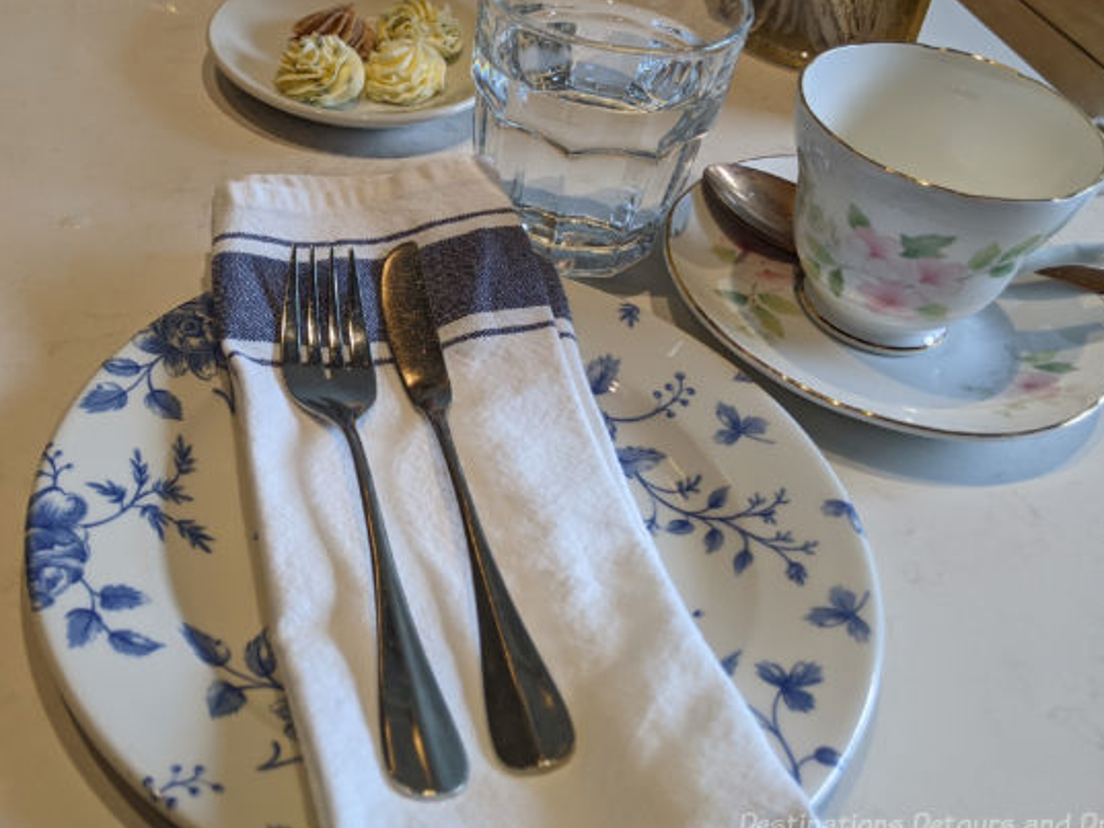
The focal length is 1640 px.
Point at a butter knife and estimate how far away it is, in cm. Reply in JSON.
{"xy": [500, 625], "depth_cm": 39.4}
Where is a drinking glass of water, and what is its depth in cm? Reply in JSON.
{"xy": [601, 87], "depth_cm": 52.7}
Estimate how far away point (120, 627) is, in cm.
38.9
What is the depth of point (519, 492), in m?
0.425
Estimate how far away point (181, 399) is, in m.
0.451
